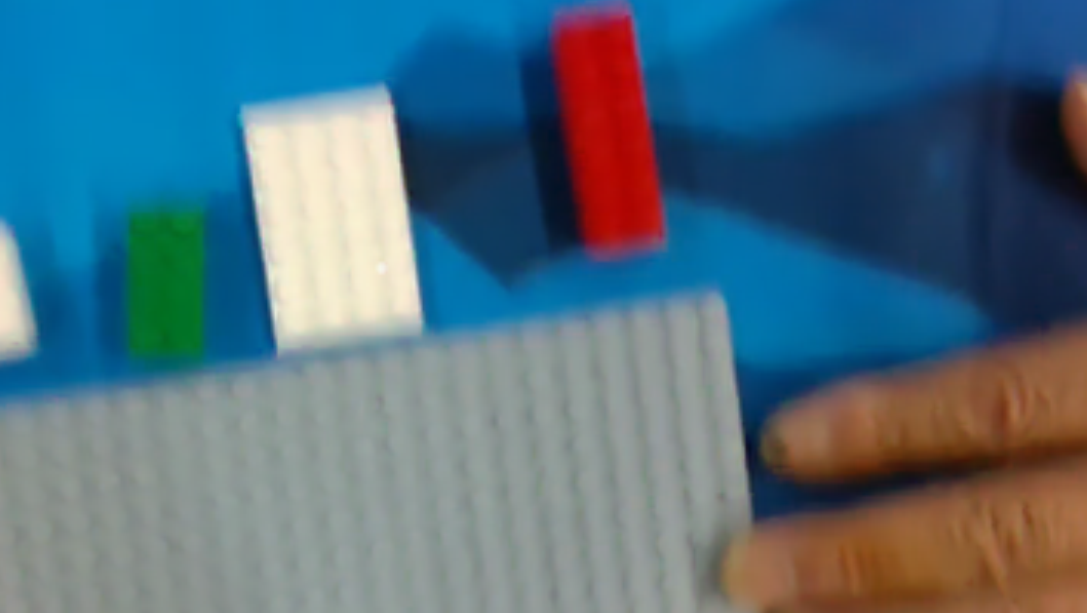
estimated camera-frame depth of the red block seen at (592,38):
11.4 in
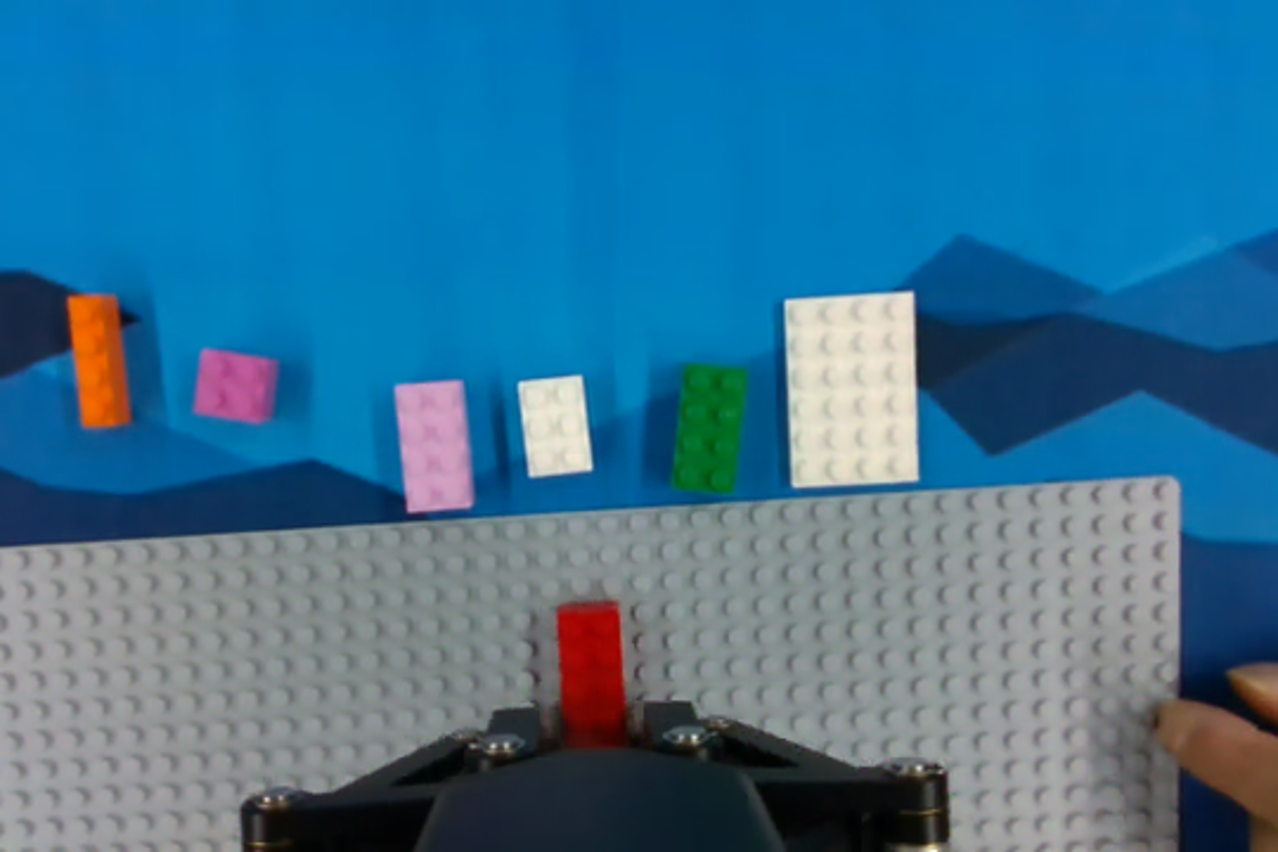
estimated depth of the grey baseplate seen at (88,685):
11.0 in
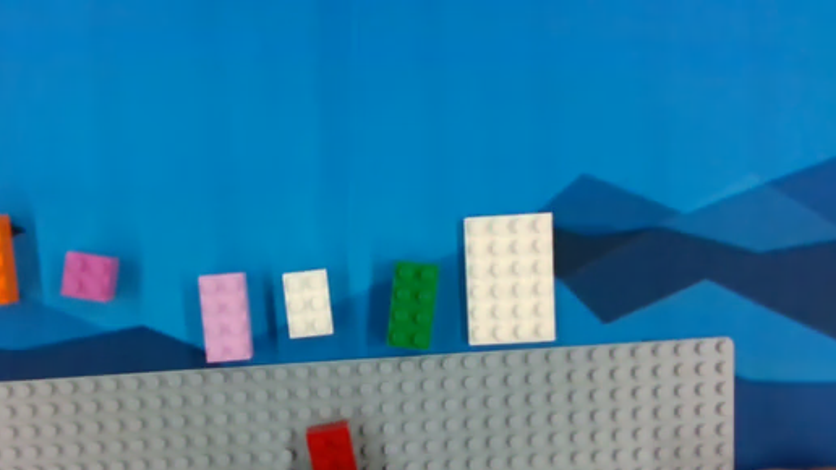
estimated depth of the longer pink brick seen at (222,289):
10.6 in
